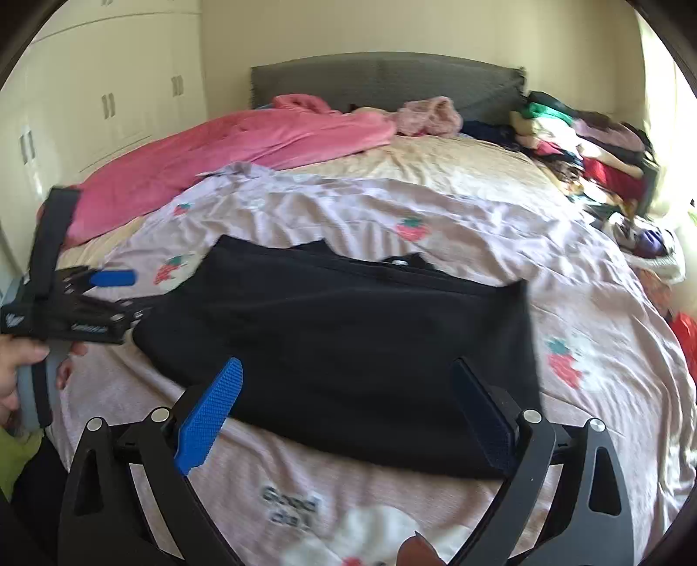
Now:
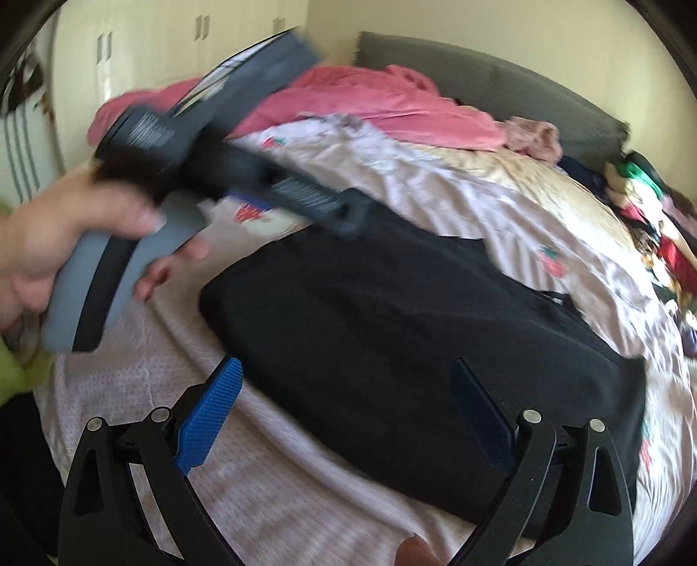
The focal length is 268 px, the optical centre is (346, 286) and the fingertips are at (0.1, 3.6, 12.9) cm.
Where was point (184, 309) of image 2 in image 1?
[128, 347]
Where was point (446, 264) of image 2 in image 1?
[281, 269]
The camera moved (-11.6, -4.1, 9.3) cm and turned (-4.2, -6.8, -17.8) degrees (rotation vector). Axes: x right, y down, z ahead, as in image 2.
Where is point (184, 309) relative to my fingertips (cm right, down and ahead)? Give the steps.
In image 1: (128, 347)
Lens distortion: too large to triangulate
Depth ≈ 18.0 cm
Right of the camera ≈ -12.5 cm
Down from the camera ≈ 1.8 cm
Offset = (right, down, depth) - fingertips = (-12.5, 1.8, 18.0) - (0.1, 3.6, 12.9) = (-12.6, -1.8, 5.1) cm
Between the fingers? no
